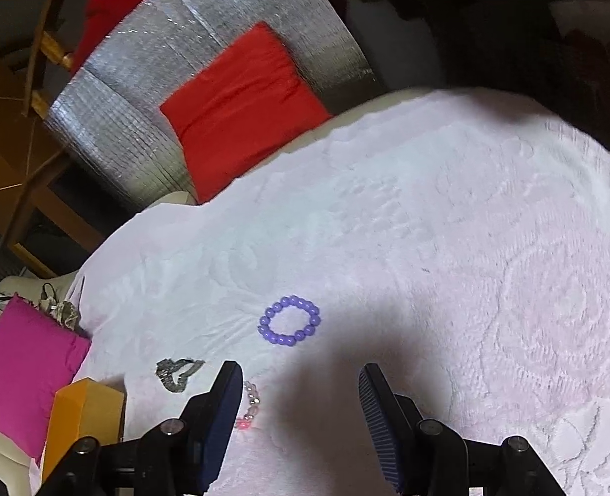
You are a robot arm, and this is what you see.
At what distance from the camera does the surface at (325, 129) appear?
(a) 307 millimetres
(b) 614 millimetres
b
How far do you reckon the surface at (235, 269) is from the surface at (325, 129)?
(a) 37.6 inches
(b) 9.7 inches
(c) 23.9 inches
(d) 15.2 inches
d
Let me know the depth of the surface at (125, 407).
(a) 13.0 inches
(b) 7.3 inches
a
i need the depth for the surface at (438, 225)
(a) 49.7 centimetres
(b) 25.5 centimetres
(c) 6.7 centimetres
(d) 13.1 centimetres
b
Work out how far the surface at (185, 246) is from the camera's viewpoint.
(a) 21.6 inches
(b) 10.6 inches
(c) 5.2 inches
a
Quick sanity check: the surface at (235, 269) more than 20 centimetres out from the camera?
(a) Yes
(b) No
a
